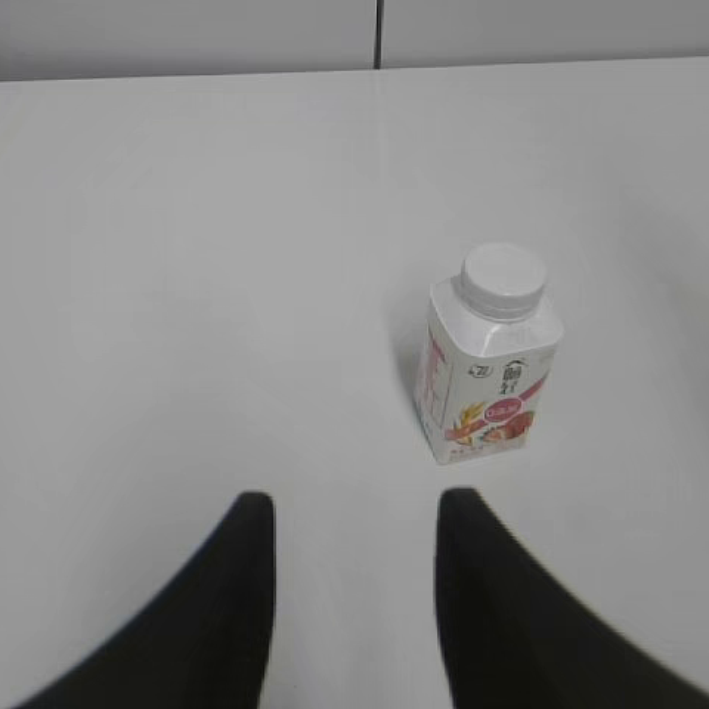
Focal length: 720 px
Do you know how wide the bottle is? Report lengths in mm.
64 mm
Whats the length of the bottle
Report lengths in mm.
115 mm
